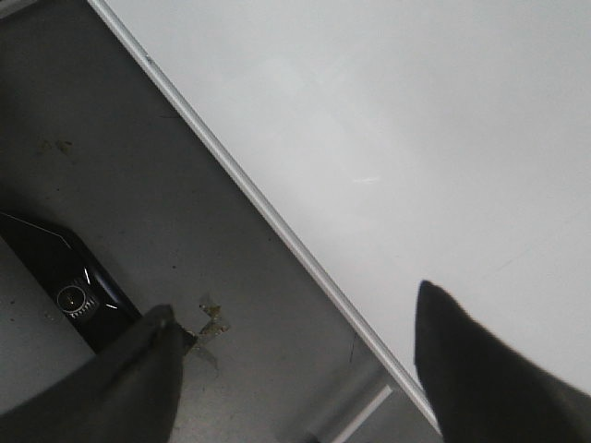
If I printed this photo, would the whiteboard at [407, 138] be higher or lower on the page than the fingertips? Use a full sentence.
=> In the photo, the whiteboard at [407, 138] appears higher than the fingertips.
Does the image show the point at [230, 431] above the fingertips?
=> No.
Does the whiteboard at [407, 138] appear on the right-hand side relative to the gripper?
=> yes
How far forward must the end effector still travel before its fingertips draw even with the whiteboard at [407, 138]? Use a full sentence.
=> Along the gripper's pointing direction, the whiteboard at [407, 138] lies ahead of the fingertips by 24.8 cm.
